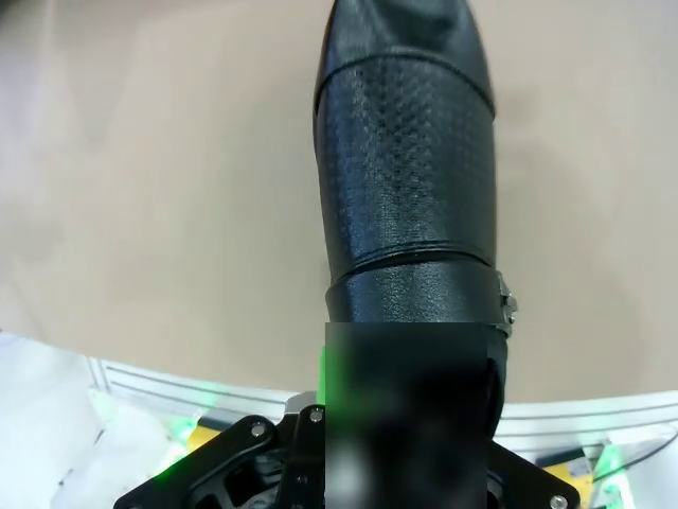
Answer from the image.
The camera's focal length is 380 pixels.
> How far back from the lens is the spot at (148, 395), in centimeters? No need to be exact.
About 53 centimeters.
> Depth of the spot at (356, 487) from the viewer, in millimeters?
Maybe 77 millimeters.
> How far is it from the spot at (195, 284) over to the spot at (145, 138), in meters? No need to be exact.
It comes to 0.12 meters.
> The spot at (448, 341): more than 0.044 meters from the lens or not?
yes
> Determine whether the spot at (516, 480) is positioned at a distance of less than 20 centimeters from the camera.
yes
